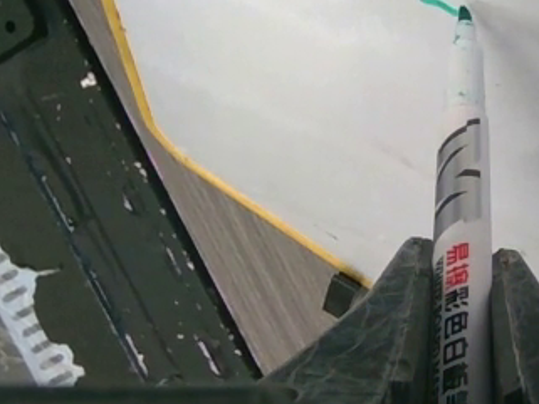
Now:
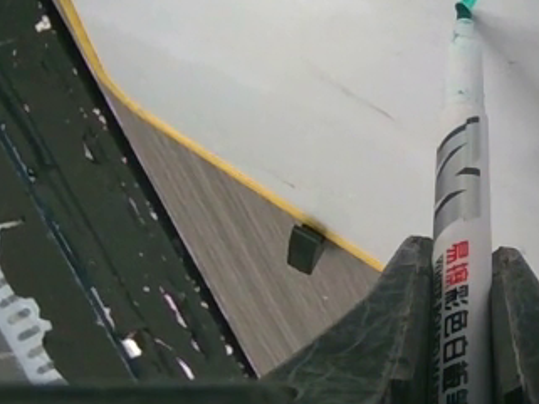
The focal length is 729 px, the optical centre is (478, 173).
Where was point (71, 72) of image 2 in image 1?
[114, 127]
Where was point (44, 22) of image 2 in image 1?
[89, 79]
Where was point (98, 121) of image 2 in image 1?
[139, 174]
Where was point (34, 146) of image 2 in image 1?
[74, 197]
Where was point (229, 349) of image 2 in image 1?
hidden
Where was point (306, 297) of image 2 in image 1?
hidden
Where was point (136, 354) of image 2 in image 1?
hidden
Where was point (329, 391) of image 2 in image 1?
on the gripper
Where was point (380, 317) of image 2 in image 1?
on the gripper
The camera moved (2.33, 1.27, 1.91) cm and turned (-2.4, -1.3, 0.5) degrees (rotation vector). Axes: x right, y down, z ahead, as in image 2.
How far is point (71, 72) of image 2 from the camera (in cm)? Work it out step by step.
Same point in image 1: (114, 127)
Lens distortion: small
Corrected for the turn = (114, 127) rotated by (2.4, 1.3, -0.5) degrees = (133, 100)
Disparity in x = 133 - 71 = 62 px
Pixels from centre = 133 - 478 = -345 px
Depth = (focal length * move right - pixels from centre * move ahead) / disparity = (729 * 2.33 - (-345) * 1.91) / 62 = (1698.57 - (-658.95)) / 62 = 2357.52 / 62 = 38.0 cm
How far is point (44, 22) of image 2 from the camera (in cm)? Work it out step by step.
Same point in image 1: (89, 79)
Lens distortion: small
Corrected for the turn = (89, 79) rotated by (2.4, 1.3, -0.5) degrees = (107, 52)
Disparity in x = 107 - 44 = 63 px
Pixels from centre = 107 - 478 = -371 px
Depth = (focal length * move right - pixels from centre * move ahead) / disparity = (729 * 2.33 - (-371) * 1.91) / 63 = (1698.57 - (-708.61)) / 63 = 2407.18 / 63 = 38.2 cm
